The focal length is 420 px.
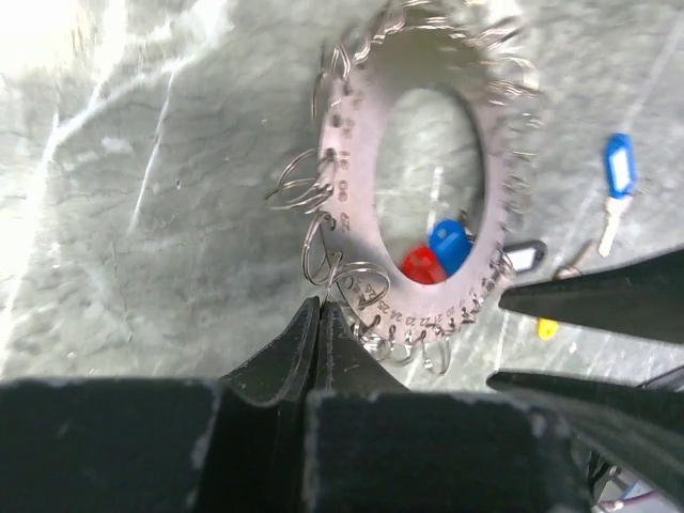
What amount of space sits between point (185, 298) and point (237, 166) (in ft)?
0.189

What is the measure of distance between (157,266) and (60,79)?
0.226 feet

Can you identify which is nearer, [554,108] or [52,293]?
[52,293]

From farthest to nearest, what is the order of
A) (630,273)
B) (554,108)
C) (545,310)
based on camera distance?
(554,108)
(545,310)
(630,273)

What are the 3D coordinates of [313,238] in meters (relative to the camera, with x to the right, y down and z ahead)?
(-0.012, -0.009, 0.186)

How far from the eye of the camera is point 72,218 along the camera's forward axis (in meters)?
0.142

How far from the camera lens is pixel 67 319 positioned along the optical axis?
0.152 meters

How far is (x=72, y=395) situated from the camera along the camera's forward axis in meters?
0.034

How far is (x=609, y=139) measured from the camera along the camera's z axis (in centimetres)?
27.1

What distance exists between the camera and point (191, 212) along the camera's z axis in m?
0.160

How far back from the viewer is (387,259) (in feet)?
0.658

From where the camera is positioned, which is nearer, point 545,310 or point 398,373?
point 545,310

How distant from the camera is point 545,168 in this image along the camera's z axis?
249mm

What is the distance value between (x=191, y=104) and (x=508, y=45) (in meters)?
0.157

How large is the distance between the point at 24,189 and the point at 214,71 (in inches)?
2.90

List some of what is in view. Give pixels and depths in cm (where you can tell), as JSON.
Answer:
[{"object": "blue-tagged key", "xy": [617, 176], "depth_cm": 28.1}, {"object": "keyring", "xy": [353, 172]}]

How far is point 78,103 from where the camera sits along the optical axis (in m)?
0.132

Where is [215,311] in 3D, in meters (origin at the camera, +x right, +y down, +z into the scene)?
(-0.053, 0.022, 0.178)
